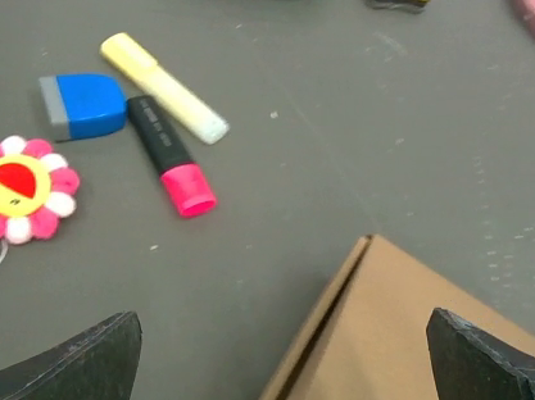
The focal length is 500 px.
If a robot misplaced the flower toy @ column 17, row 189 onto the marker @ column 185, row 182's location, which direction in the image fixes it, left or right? Left.
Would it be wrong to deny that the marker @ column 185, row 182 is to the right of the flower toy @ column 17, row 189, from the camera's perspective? Yes.
